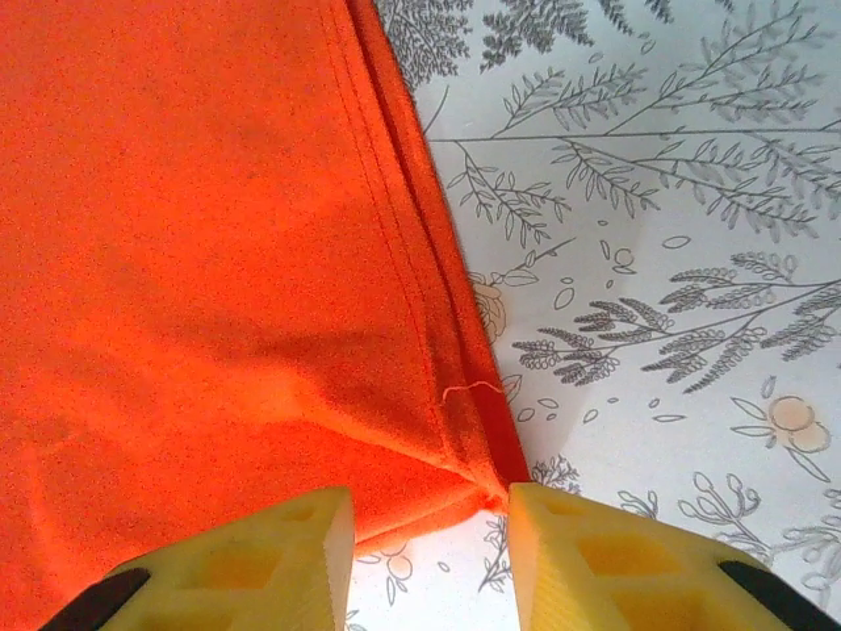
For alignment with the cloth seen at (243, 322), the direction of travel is left.
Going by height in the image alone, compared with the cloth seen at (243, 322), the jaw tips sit lower.
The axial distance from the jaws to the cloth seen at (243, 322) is 0.13 m.
